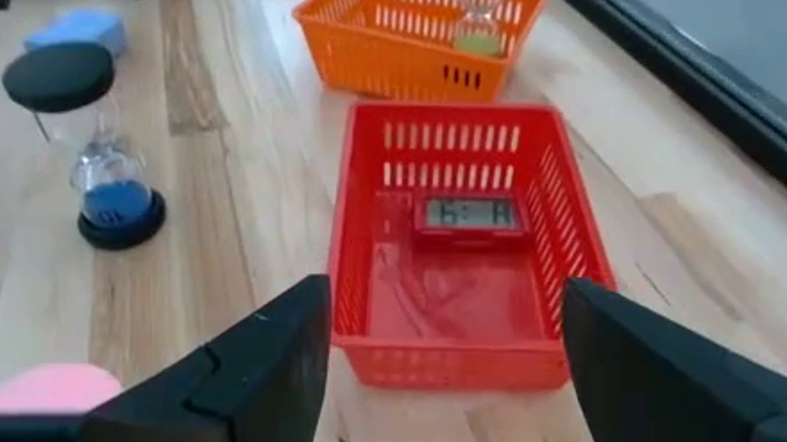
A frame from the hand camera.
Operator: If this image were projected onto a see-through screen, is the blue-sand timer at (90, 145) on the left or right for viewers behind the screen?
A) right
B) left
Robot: A
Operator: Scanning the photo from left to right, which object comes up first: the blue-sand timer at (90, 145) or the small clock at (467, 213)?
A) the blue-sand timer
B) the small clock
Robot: A
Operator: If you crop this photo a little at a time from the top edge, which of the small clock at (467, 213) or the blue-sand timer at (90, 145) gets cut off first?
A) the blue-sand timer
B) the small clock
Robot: A
